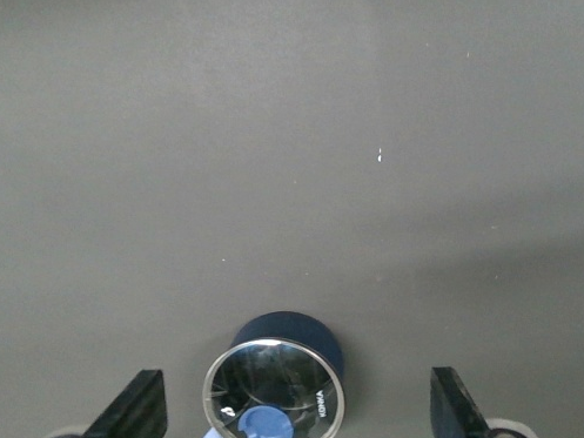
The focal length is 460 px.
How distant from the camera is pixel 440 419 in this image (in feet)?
0.448

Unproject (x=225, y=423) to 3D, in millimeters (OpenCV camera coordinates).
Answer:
(-82, 251, 561)

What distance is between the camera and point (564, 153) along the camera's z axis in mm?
506

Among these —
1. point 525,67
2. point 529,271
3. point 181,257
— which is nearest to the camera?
point 525,67

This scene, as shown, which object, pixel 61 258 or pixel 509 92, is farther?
pixel 61 258

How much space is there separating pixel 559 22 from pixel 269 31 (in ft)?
1.056

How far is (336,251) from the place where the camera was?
578 millimetres

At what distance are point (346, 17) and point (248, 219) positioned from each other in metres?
0.266

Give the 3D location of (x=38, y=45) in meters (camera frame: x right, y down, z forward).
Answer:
(-0.305, -0.210, 0.574)

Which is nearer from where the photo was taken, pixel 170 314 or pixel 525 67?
pixel 525 67

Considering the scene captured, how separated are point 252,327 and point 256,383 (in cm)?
7.2

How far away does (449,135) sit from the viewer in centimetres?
52.2

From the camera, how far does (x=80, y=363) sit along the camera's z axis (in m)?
0.678

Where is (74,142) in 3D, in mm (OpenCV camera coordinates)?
(-274, -96, 597)

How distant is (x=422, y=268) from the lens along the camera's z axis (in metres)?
0.566

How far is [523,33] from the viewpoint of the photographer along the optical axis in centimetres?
48.4

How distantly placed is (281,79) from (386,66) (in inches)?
4.80

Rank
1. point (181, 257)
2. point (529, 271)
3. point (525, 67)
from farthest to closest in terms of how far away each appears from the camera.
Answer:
point (181, 257) > point (529, 271) > point (525, 67)

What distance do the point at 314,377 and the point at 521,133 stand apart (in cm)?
37.6

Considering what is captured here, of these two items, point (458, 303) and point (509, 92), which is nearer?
point (509, 92)

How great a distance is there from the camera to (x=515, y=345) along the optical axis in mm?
571

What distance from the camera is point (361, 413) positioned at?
0.629m

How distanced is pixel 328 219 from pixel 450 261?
0.534 ft
